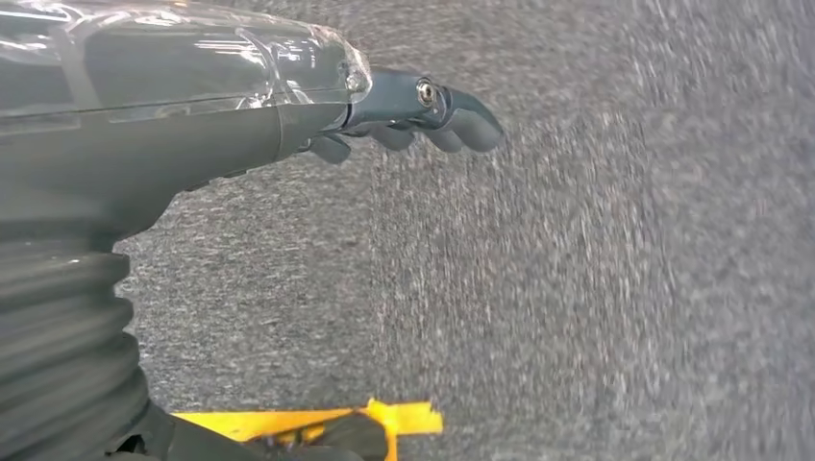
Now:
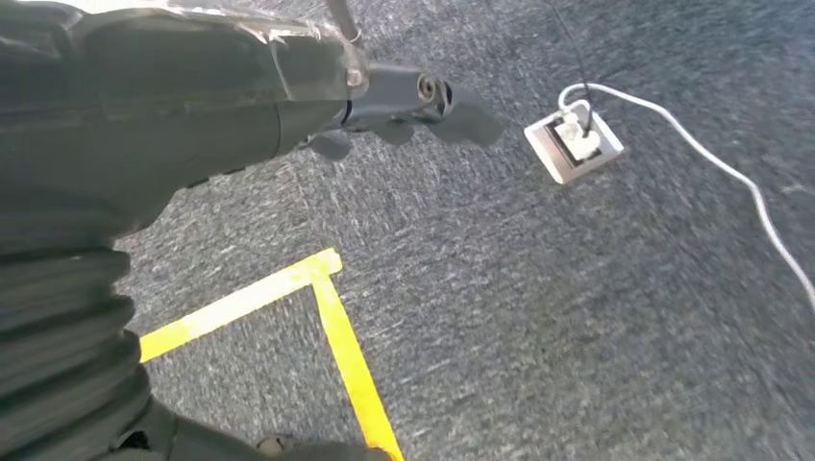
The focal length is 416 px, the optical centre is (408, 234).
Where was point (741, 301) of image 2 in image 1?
[620, 172]
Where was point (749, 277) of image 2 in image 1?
[620, 151]
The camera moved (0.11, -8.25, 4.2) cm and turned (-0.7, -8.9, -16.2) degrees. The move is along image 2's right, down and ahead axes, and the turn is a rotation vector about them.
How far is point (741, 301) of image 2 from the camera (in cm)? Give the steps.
In image 1: (620, 172)
Lens distortion: small
Corrected for the turn = (620, 172) rotated by (0.7, 8.9, 16.2) degrees = (720, 238)
Parallax in y = 238 − 301 = -63 px
Pixels from centre = 238 − 234 = 4 px
Depth = (focal length × move down − pixels from centre × move ahead) / parallax = (416 × (-8.25) − 4 × 4.2) / (-63) = (-3432 − 16.8) / (-63) = -3448.8 / (-63) = 54.7 cm
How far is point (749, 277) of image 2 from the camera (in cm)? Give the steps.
In image 1: (620, 151)
Lens distortion: small
Corrected for the turn = (620, 151) rotated by (0.7, 8.9, 16.2) degrees = (727, 216)
Parallax in y = 216 − 277 = -61 px
Pixels from centre = 216 − 234 = -18 px
Depth = (focal length × move down − pixels from centre × move ahead) / parallax = (416 × (-8.25) − (-18) × 4.2) / (-61) = (-3432 − (-75.6)) / (-61) = -3356.4 / (-61) = 55.0 cm
